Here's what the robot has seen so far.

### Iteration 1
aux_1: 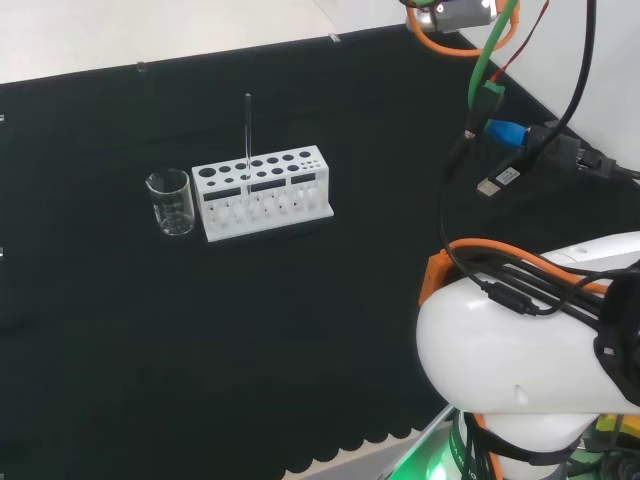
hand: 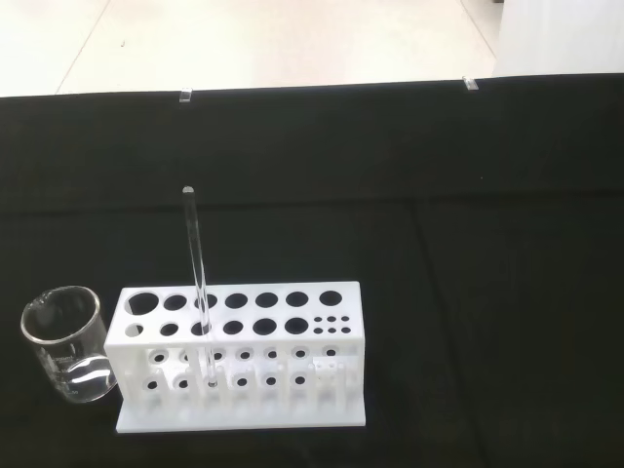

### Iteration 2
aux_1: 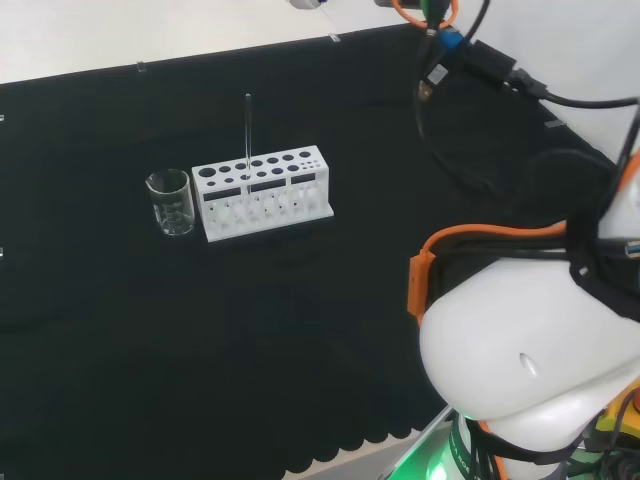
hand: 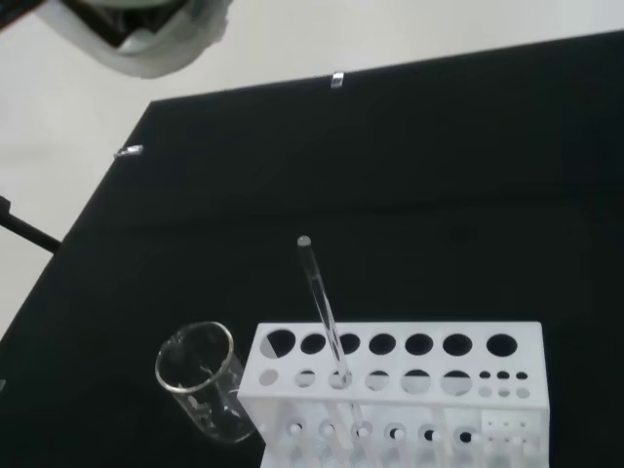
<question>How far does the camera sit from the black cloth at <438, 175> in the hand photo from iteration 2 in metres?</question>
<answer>Roughly 0.730 metres</answer>
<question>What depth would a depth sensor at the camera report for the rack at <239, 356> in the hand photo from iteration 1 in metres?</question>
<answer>Roughly 0.591 metres</answer>

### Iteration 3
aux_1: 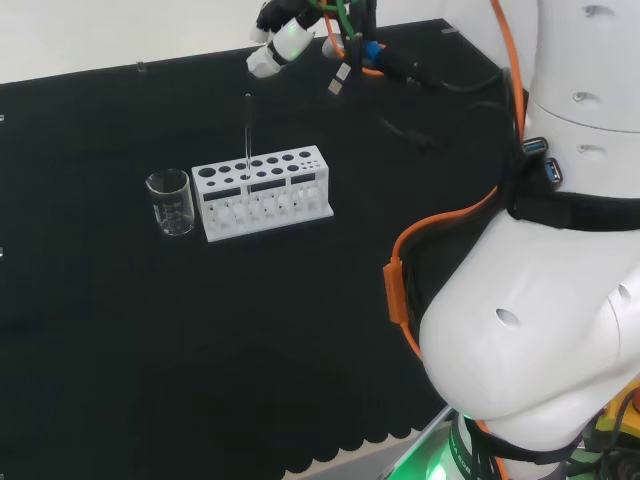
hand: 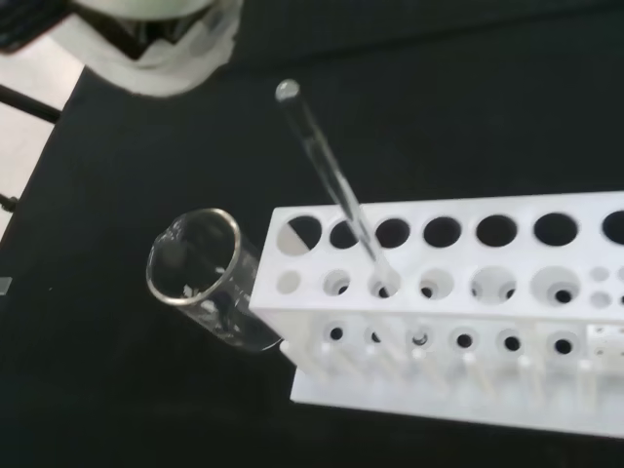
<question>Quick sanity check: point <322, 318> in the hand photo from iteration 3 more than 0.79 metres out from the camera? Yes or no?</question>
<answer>No</answer>
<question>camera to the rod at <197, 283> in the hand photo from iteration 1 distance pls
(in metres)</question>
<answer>Roughly 0.487 metres</answer>
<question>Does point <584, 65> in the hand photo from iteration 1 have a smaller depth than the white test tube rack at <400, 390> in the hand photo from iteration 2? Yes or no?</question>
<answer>No</answer>
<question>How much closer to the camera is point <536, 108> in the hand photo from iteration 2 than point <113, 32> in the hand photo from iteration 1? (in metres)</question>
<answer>2.057 metres</answer>
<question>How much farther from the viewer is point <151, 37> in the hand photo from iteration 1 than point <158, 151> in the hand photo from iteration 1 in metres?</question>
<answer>Roughly 1.876 metres</answer>
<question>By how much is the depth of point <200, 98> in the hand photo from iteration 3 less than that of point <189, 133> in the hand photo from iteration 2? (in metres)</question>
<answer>0.339 metres</answer>
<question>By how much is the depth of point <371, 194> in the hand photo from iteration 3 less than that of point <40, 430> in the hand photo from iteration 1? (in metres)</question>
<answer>0.087 metres</answer>
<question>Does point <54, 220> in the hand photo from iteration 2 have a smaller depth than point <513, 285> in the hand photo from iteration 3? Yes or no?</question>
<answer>No</answer>
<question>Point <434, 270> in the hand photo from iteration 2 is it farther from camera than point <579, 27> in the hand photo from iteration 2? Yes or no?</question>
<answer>No</answer>
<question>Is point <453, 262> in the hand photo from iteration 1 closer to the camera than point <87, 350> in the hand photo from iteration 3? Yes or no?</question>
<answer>No</answer>
